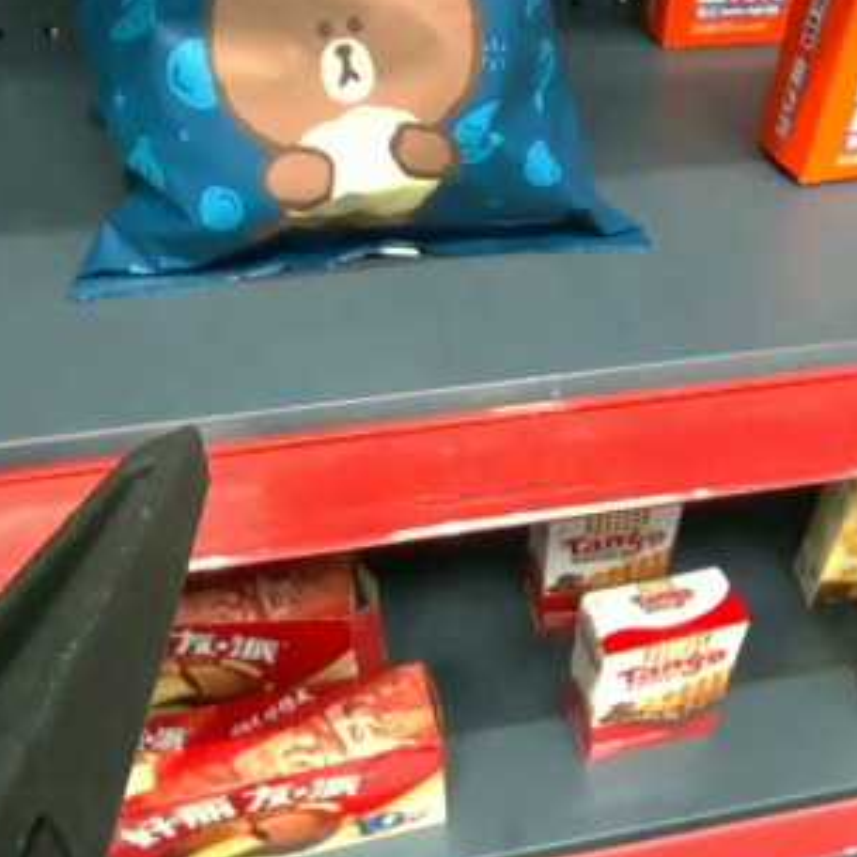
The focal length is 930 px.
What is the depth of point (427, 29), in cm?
30.3
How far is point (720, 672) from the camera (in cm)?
63.4
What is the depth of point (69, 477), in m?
0.293
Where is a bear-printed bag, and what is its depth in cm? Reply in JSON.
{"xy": [339, 114], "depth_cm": 31.0}
